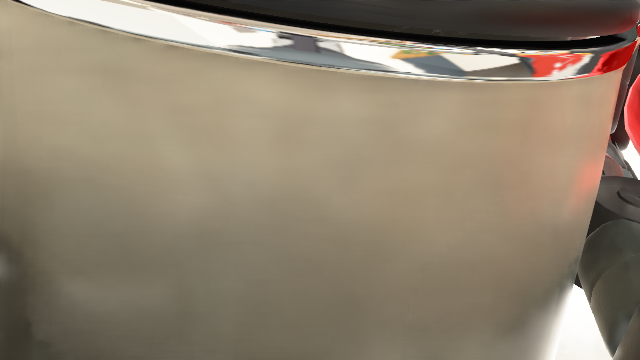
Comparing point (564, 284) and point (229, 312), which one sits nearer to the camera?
point (229, 312)

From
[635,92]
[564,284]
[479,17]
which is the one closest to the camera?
[479,17]

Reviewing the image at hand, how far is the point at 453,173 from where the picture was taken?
68 millimetres

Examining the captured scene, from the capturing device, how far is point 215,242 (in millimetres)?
67

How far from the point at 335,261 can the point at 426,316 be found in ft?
0.052

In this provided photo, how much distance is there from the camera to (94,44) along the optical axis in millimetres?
64

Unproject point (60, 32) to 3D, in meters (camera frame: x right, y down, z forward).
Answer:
(-0.029, -0.017, 0.065)

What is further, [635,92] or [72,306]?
[635,92]

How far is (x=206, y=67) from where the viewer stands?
0.201 feet

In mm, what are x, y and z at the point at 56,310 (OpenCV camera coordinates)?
(-35, 17, 76)

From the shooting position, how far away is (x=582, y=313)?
0.294 m

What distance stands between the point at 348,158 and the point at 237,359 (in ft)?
0.096

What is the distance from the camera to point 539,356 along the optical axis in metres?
0.096

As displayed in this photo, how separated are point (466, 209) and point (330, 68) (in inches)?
0.99

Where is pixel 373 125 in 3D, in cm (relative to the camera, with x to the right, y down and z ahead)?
(0.6, -0.6, 6.4)

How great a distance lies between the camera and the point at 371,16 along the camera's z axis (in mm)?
59

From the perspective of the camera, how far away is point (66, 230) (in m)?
0.071

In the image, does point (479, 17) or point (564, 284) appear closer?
point (479, 17)

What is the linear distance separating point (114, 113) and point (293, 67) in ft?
0.069

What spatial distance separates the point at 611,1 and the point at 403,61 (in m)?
0.034

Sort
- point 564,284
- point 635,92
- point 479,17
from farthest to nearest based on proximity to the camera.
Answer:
point 635,92
point 564,284
point 479,17

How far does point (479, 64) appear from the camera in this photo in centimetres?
6.4
